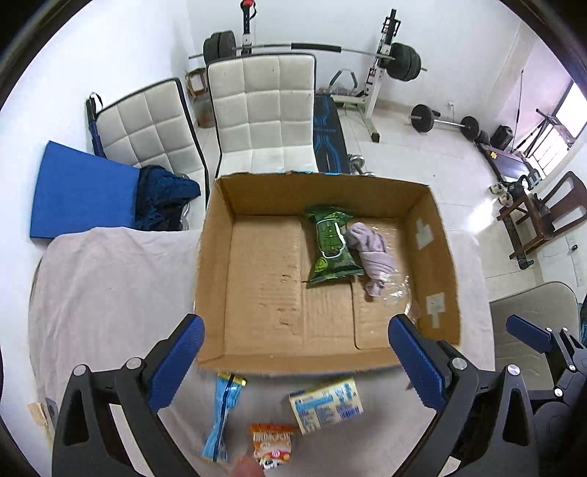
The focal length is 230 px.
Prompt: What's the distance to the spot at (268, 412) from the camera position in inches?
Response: The spot at (268, 412) sits 10.5 inches from the camera.

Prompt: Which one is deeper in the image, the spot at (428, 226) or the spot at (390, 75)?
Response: Of the two, the spot at (390, 75) and the spot at (428, 226), the farther is the spot at (390, 75).

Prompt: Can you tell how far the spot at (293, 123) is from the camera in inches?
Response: The distance between the lens and the spot at (293, 123) is 30.9 inches.

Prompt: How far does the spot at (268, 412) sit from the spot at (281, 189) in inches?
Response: The distance of the spot at (281, 189) from the spot at (268, 412) is about 13.0 inches.

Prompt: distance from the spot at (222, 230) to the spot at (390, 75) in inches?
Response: Taking depth into account, the spot at (222, 230) and the spot at (390, 75) are 66.4 inches apart.

